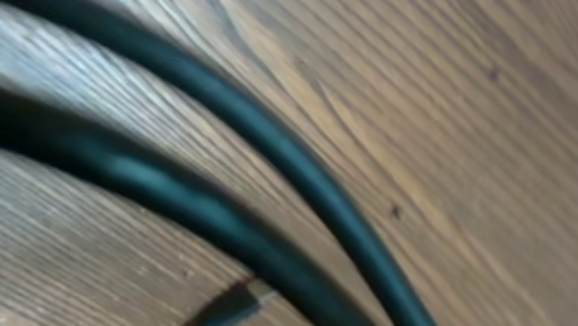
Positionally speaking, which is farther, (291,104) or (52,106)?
(291,104)

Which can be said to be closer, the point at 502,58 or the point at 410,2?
the point at 410,2

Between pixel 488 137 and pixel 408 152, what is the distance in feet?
0.20

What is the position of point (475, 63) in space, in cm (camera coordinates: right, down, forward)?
(9.8, -5.3, 35.2)

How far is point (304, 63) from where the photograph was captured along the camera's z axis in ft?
0.95

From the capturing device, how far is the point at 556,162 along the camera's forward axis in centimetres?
40.9

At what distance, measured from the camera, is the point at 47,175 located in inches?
9.08

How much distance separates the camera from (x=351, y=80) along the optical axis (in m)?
0.31

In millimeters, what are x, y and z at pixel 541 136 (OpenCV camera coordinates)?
(150, -15, 396)

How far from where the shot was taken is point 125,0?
0.24 metres

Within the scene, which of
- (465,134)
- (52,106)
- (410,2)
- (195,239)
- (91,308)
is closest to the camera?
(52,106)

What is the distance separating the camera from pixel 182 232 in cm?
27.0

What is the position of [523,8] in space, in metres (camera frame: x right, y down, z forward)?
(0.126, -0.084, 0.363)

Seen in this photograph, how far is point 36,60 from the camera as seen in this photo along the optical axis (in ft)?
0.72

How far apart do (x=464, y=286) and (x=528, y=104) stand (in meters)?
0.11

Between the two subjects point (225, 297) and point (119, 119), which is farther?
point (225, 297)

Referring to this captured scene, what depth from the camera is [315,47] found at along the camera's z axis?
0.29m

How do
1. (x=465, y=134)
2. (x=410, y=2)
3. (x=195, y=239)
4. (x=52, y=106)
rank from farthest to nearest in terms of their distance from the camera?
(x=465, y=134), (x=410, y=2), (x=195, y=239), (x=52, y=106)

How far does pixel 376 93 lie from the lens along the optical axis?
317 mm

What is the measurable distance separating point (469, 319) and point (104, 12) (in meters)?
0.29

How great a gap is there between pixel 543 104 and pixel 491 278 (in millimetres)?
110

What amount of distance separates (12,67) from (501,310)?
33.6 cm

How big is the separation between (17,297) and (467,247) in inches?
10.35
